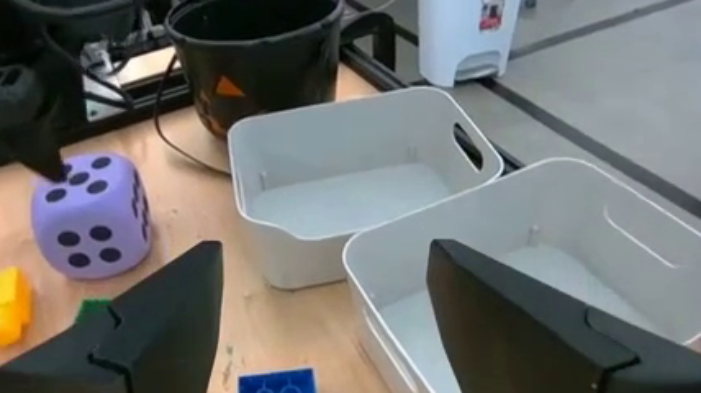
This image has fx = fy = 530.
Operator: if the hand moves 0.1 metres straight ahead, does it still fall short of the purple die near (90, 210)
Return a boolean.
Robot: true
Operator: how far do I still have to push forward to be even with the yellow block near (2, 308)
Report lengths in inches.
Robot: 9.3 inches
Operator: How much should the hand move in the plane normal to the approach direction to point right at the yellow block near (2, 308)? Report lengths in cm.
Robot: left by 21.4 centimetres and down by 18.0 centimetres
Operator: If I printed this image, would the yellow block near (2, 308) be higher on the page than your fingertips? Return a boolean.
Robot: false
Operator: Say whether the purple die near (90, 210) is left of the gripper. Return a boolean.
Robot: true
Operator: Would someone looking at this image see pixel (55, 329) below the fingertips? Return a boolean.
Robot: true
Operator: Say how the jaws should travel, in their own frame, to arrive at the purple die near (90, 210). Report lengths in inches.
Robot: left by 5.9 inches, down by 4.5 inches and forward by 10.6 inches
